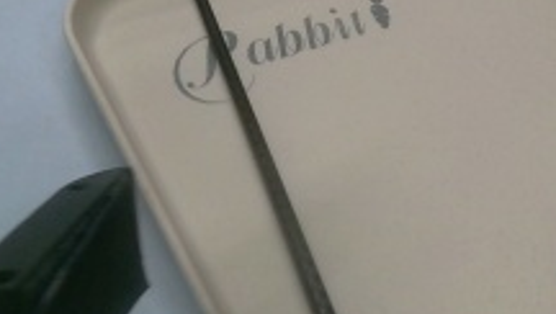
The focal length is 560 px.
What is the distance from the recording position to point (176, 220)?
0.555 feet

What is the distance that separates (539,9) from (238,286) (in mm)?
202

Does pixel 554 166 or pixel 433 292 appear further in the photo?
pixel 554 166

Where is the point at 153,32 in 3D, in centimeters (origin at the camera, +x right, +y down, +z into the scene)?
(-4.6, -4.7, 21.0)

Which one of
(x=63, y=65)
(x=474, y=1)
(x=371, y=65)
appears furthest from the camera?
(x=474, y=1)

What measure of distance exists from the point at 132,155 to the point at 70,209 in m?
0.085

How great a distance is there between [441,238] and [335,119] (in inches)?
2.20

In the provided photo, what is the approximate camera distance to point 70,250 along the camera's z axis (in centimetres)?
7.6

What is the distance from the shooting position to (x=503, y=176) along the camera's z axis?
202 millimetres

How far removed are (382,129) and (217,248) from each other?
7.7cm

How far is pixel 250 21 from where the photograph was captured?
222 millimetres

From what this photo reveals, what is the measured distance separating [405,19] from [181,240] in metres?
0.140

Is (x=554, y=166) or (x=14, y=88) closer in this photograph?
(x=14, y=88)

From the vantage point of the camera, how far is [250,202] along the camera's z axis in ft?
0.582

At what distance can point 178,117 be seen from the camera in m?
0.191

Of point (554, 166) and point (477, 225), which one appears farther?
point (554, 166)

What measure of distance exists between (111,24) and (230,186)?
0.263ft

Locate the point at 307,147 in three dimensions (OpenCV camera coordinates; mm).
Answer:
(10, -3, 193)

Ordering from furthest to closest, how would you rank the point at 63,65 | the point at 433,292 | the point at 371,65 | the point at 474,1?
1. the point at 474,1
2. the point at 371,65
3. the point at 63,65
4. the point at 433,292

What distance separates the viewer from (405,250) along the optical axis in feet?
0.582

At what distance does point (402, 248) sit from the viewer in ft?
0.583

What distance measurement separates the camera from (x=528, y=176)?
0.204 m

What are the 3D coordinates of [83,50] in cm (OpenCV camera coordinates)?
(-6.7, -3.7, 19.4)
